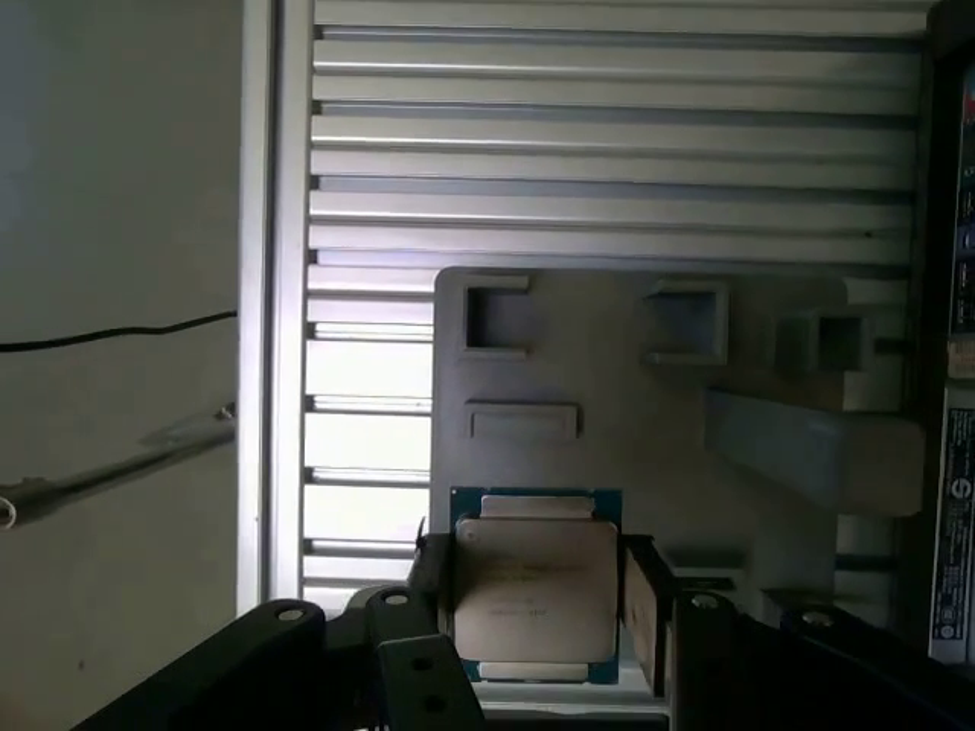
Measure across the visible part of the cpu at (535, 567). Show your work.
Physical span ≈ 4.7 cm
Edges: (534, 679), (537, 496)
Apparent span = √((537 − 534)² + (679 − 496)²) = 183 px
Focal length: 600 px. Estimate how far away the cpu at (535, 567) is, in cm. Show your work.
Distance = focal length × physical span / apparent span = 600 × 4.7 / 183 = 15.4 cm
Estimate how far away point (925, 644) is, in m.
0.31
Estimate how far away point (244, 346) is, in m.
0.32
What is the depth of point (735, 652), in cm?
9.5
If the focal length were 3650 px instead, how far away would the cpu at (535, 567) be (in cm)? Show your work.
Distance = focal length × physical span / apparent span = 3650 × 4.7 / 183 = 93.7 cm
